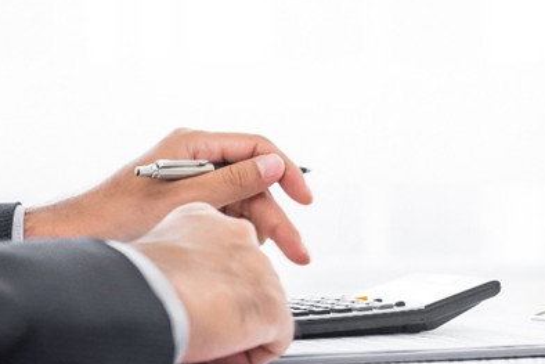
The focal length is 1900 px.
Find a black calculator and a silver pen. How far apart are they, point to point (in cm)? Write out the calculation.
Black calculator: pixel (390, 306), depth ≈ 129.1 cm
Silver pen: pixel (183, 169), depth ≈ 135.9 cm
Offset in the image plane ≈ 18.1 cm
Depth offset = 135.9 - 129.1 = 6.8 cm
Total distance = √(offset in the image plane² + depth offset²) = √(18.1² + 6.8²) = 19.3 cm
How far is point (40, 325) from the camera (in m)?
0.934
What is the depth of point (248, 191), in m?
1.331
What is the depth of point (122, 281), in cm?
96.3
